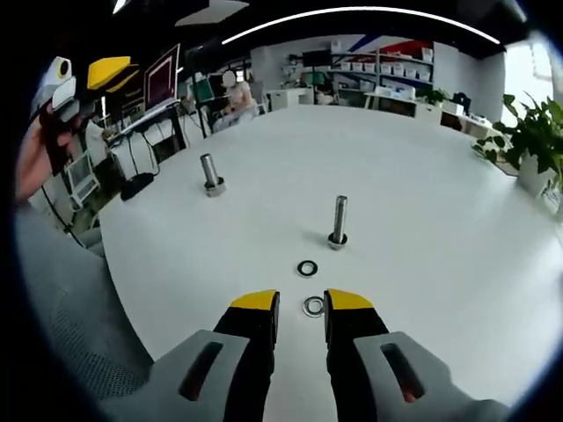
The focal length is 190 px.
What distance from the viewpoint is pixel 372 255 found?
176 mm

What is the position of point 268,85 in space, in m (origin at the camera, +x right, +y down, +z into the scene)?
(-0.707, -3.257, 4.075)

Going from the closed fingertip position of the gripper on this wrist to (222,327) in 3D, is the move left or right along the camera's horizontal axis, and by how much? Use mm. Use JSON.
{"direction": "left", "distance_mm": 44}

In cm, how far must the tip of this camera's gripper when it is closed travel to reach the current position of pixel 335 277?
4.3

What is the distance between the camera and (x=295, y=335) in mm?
121

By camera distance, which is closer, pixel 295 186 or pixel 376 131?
pixel 295 186

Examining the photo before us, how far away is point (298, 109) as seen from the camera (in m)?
0.912

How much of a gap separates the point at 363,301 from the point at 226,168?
1.181 ft

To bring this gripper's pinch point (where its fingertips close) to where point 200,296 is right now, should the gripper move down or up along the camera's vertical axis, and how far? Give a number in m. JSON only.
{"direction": "down", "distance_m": 0.029}

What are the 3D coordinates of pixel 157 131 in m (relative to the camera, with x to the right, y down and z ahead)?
(-1.457, -0.826, 1.437)

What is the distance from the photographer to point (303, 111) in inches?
33.54

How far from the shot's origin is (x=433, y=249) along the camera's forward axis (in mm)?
169

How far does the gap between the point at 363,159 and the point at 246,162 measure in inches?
9.65

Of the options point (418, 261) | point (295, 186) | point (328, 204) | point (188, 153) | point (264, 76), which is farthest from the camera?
point (264, 76)

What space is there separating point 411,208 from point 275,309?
0.227 metres

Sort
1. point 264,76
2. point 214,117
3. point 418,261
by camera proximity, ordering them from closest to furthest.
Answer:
point 418,261, point 214,117, point 264,76

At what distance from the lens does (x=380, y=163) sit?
0.338 meters

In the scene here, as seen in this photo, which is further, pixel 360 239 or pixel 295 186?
pixel 295 186

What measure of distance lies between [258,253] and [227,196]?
0.132m

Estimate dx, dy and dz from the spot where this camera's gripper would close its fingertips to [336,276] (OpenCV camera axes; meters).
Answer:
(0.027, 0.007, 0.034)

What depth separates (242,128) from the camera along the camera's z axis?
2.137 ft

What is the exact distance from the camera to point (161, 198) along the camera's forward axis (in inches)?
11.85

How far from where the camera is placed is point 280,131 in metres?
0.559

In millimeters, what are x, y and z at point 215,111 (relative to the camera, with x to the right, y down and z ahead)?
(-1107, -1366, 2154)

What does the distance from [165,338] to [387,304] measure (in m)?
0.205

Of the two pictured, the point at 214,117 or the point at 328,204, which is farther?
the point at 214,117

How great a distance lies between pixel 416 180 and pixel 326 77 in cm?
448.2
